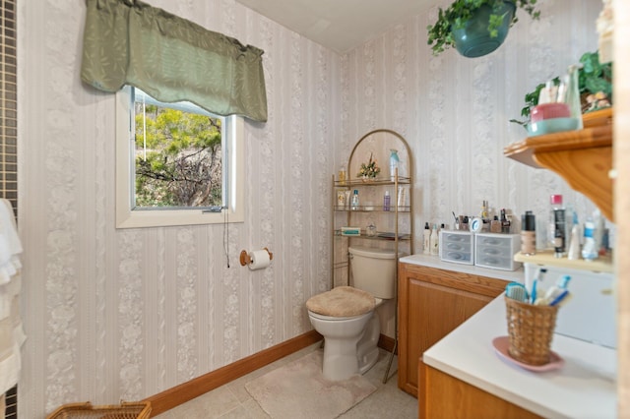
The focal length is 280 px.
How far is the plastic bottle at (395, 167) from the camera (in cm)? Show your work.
Opposite edges: (393, 149), (394, 181)
Actual span ≈ 24.2 cm
Span in the image = √((394 - 393)² + (181 - 149)²) = 32 px
Distance = focal length × actual span / span in the image = 280 × 24.2 / 32 = 211.8 cm
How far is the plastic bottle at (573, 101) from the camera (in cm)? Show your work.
Opposite edges: (571, 65), (576, 129)
Actual span ≈ 16.1 cm
Span in the image = √((576 - 571)² + (129 - 65)²) = 64 px
Distance = focal length × actual span / span in the image = 280 × 16.1 / 64 = 70.4 cm
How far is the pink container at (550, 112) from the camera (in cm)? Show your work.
Opposite edges: (530, 115), (569, 109)
Actual span ≈ 9.6 cm
Span in the image = √((569 - 530)² + (115 - 109)²) = 39 px
Distance = focal length × actual span / span in the image = 280 × 9.6 / 39 = 68.9 cm
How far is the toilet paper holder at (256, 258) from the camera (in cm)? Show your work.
Opposite edges: (239, 260), (273, 257)
Actual span ≈ 23.8 cm
Span in the image = √((273 - 239)² + (260 - 257)²) = 34 px
Distance = focal length × actual span / span in the image = 280 × 23.8 / 34 = 196.0 cm
